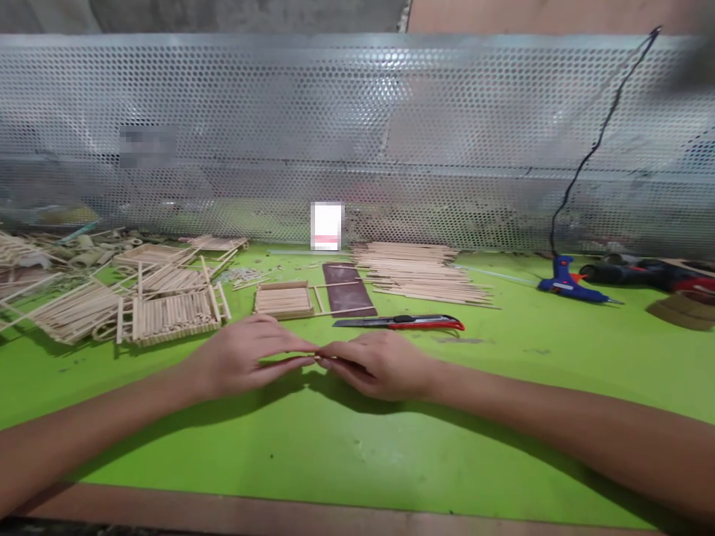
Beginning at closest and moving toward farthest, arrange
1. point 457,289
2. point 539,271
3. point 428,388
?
1. point 428,388
2. point 457,289
3. point 539,271

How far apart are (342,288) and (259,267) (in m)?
0.21

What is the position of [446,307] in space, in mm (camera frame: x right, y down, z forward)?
(158, 95, 444)

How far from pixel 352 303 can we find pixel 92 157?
1563mm

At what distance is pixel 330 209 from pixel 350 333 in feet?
1.29

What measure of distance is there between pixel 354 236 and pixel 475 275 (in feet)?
1.23

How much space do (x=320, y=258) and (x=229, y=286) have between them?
23.1 centimetres

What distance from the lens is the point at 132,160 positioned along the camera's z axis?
3.203ft

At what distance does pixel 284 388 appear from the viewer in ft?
0.85

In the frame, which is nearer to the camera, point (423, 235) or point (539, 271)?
point (539, 271)

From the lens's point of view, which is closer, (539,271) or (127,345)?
(127,345)

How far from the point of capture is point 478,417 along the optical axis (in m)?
0.24

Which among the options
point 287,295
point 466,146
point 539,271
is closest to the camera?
point 287,295

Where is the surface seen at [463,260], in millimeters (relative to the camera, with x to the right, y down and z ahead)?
(274, -27, 652)

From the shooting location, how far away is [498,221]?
2.401ft

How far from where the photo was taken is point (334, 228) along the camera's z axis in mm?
582

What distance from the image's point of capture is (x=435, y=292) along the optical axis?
480mm

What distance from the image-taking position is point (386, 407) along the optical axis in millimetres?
253

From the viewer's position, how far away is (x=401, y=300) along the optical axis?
45.1 cm

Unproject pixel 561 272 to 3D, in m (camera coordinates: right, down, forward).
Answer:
(0.418, 0.012, 0.537)

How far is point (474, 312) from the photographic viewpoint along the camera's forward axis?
43.9cm

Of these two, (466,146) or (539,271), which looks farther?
(466,146)

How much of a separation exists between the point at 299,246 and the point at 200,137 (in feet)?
2.89
